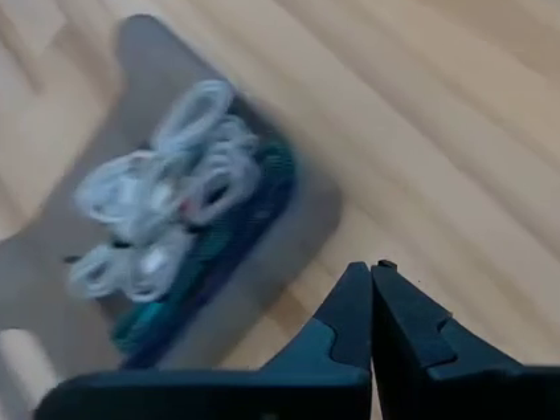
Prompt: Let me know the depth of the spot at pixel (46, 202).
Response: 0.364 metres

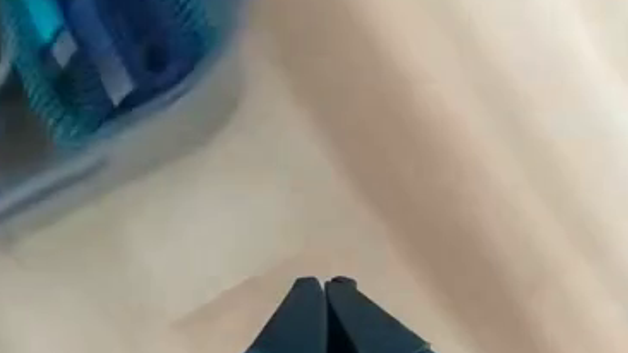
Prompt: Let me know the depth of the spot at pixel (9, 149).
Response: 0.164 metres

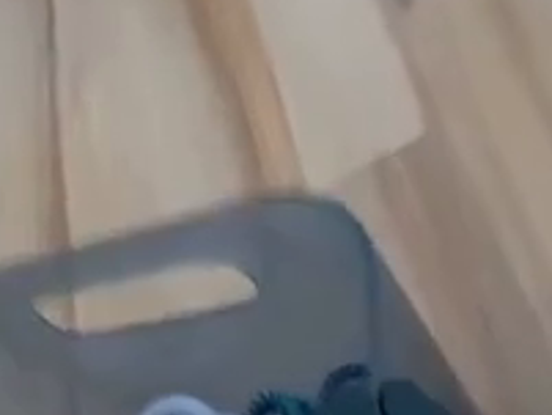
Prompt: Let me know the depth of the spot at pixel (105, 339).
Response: 0.292 metres

